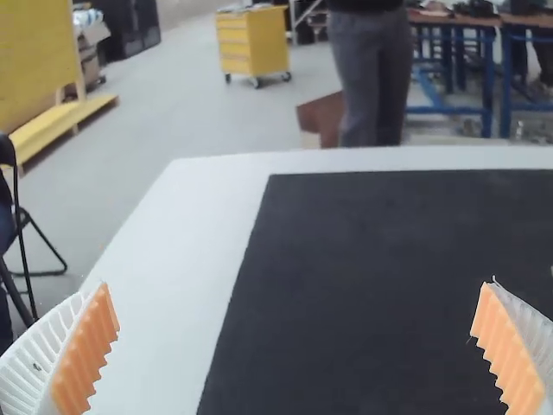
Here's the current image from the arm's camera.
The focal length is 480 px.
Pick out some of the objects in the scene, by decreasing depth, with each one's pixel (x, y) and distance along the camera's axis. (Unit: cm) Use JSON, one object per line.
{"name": "black cabinet", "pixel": [133, 25], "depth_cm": 610.6}
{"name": "brown cardboard box", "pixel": [97, 32], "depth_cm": 488.6}
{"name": "yellow tool cabinet", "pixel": [252, 41], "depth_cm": 424.0}
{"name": "yellow wooden board", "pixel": [34, 136], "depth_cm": 350.0}
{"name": "blue metal workbench", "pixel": [445, 107], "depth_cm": 296.8}
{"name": "brown cardboard box", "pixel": [322, 117], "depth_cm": 275.0}
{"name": "blue metal workbench", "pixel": [513, 28], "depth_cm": 255.1}
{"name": "black mat", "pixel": [357, 294], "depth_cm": 60.5}

